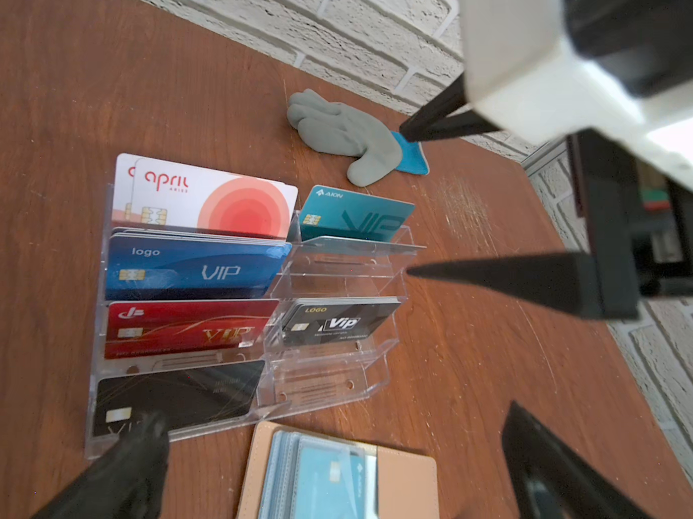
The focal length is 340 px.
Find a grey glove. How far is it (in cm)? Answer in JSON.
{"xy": [341, 131], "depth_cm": 42.9}
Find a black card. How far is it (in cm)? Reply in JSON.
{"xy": [196, 396], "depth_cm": 19.7}
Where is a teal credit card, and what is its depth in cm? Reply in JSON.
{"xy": [341, 213], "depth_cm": 23.0}
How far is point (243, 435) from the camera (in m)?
0.23
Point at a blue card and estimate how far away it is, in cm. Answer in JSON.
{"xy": [156, 267], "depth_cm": 17.5}
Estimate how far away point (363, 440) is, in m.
0.27
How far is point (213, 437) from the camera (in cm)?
22.1
